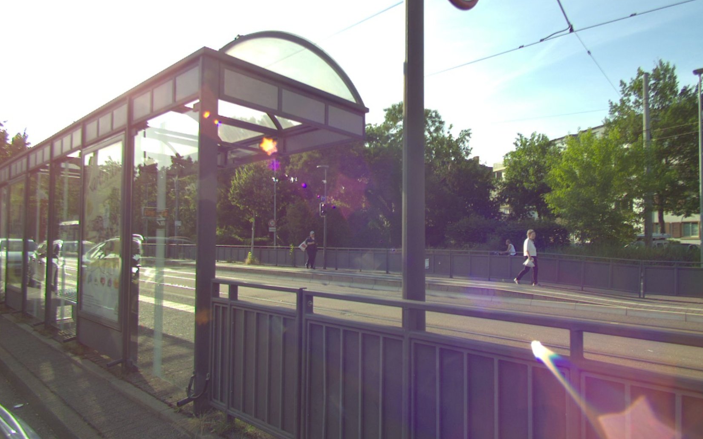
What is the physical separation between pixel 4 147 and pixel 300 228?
19.1 metres

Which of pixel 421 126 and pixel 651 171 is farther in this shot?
pixel 651 171

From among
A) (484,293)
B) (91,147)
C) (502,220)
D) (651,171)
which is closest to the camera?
(91,147)

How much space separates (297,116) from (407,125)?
6.28 ft

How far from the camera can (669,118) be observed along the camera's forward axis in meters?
34.0

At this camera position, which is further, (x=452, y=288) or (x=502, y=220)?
(x=502, y=220)

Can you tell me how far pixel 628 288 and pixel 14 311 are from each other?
1375 centimetres

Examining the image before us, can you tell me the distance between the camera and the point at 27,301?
22.1 feet

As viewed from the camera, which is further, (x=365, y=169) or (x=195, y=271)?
(x=365, y=169)

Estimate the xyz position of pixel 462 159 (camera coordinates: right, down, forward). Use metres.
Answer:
(10.31, -5.43, 39.16)

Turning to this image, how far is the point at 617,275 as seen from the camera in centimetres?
1143

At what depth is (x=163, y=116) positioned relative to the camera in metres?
3.50

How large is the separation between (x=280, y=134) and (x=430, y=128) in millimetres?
3630

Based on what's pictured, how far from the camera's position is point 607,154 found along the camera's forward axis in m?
22.5

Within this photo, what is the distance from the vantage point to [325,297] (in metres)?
11.8

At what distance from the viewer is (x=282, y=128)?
5.35 m

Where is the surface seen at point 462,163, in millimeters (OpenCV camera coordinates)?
(10223, -5035, 38955)

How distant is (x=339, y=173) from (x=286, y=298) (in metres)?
17.5

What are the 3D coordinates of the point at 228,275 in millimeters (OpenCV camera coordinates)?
(-5541, 2438, 19309)

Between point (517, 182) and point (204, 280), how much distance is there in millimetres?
22961

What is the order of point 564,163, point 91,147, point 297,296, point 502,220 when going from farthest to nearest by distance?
point 502,220
point 564,163
point 297,296
point 91,147

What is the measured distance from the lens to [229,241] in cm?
4242

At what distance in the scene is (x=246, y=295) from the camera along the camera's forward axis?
12.2 m
